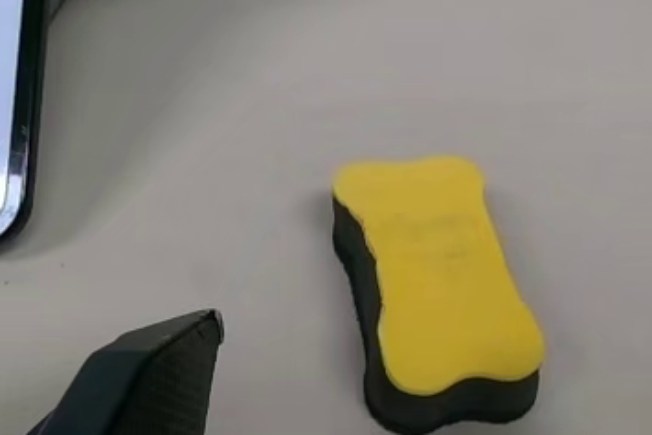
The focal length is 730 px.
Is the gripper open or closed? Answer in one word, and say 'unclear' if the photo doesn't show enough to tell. Unclear
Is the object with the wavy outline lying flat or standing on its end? Lying flat
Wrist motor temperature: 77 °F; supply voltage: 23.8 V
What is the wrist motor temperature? The wrist motor temperature is 77 °F.
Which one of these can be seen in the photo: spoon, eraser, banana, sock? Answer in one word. Eraser
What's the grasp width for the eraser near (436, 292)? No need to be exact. ~35 mm
